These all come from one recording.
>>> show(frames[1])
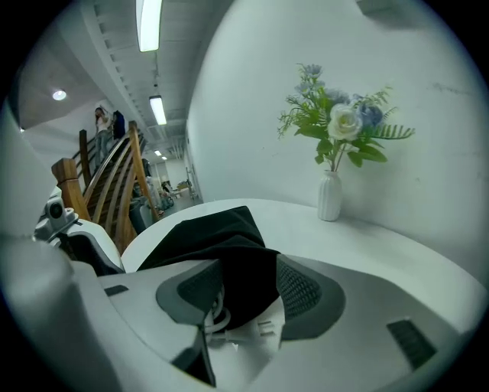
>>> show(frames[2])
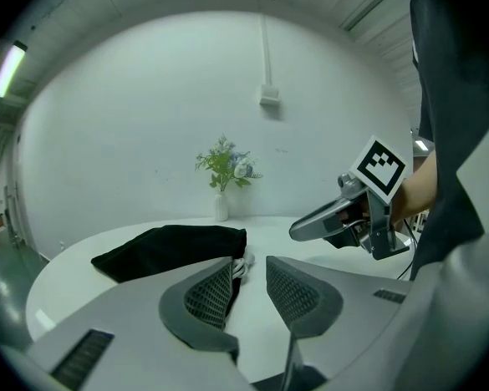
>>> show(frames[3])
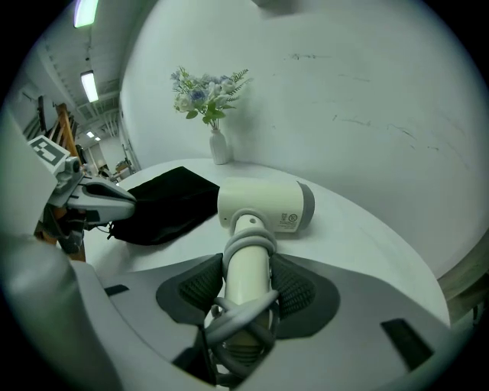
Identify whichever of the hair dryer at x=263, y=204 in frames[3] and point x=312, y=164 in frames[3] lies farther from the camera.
Point x=312, y=164 in frames[3].

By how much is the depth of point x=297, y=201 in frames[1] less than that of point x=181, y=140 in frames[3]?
19.5 centimetres.

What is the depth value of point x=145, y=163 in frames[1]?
276.8 centimetres.

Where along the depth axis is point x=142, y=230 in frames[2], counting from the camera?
41.1 centimetres.

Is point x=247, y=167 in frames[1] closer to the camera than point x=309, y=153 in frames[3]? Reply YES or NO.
NO.

